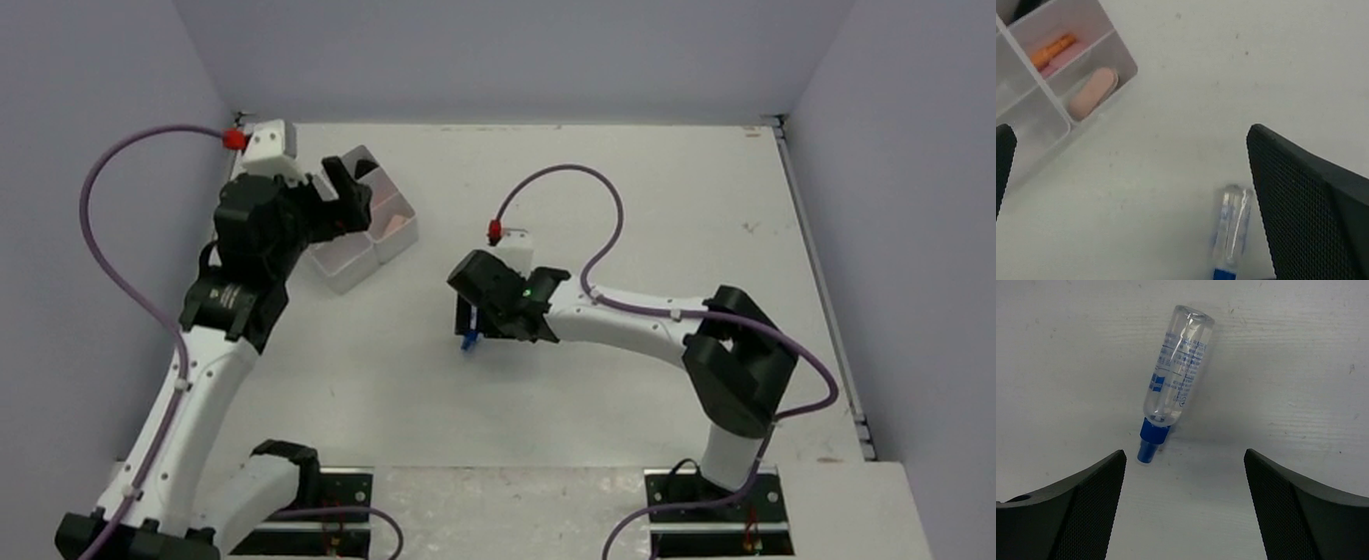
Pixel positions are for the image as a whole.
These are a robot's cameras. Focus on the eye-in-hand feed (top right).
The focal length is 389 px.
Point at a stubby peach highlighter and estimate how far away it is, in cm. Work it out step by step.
Pixel: (1092, 92)
Edge pixels: (1085, 84), (1102, 102)
Span in pixels = √((1102 - 1085)² + (102 - 84)²) = 25 px
Physical span ≈ 2.6 cm
Distance from the camera = focal length · physical span / span in pixels = 389 · 2.6 / 25 = 40.5 cm
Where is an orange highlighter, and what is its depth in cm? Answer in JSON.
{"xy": [1054, 49], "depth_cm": 43.1}
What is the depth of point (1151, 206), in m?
0.425
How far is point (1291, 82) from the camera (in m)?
0.546
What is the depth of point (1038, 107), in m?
0.367
